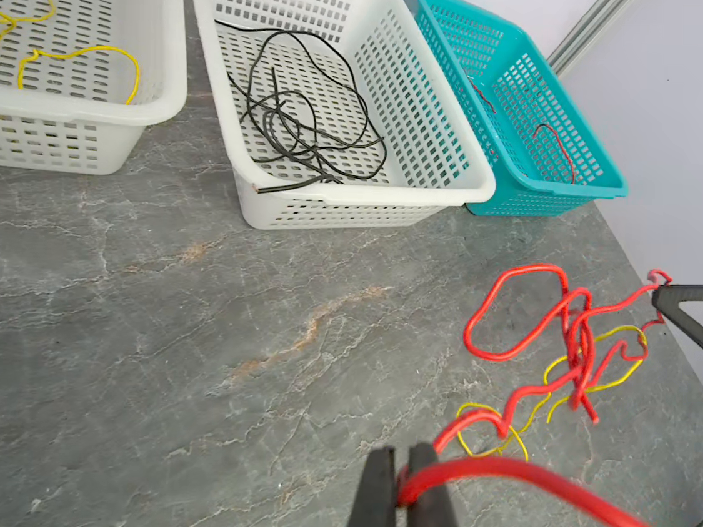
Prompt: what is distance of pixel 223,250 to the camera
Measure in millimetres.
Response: 372 mm

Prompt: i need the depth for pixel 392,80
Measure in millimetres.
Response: 519 mm

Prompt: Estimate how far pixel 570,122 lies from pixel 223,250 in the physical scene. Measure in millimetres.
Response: 556 mm

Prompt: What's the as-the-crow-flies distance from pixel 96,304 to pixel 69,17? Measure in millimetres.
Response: 277 mm

